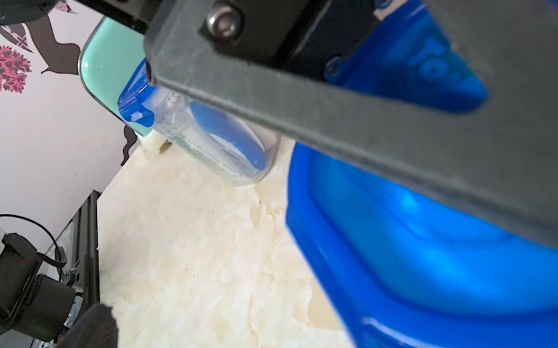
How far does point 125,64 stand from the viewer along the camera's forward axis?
505 millimetres

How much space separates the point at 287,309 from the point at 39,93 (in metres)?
0.644

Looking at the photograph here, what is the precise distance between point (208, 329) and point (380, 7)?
28.4cm

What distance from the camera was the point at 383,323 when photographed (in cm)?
7.1

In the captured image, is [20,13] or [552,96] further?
[20,13]

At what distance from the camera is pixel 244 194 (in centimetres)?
37.4

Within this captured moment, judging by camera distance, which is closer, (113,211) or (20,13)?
(20,13)

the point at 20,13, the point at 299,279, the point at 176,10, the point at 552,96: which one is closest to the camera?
the point at 552,96

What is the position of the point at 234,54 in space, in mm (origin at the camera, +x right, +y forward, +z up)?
(-11, 80, 26)

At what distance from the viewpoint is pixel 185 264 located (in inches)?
15.02

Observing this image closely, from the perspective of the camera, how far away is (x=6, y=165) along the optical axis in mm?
655

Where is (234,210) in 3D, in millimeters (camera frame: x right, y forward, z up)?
(-48, 370, -33)

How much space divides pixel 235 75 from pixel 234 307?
262 millimetres

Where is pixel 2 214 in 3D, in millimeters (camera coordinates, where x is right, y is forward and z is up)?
(-566, 682, -76)

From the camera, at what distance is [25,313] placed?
416 mm

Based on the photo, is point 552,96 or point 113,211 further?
point 113,211

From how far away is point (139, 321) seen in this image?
0.384m

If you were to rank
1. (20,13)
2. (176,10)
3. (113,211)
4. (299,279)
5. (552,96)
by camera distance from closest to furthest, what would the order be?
(552,96) → (176,10) → (20,13) → (299,279) → (113,211)

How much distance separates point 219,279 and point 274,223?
0.233 feet

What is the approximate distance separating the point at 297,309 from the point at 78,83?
2.069ft

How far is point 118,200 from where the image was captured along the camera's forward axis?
615mm

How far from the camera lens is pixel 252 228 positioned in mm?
338

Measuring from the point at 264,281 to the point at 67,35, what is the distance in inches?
23.99
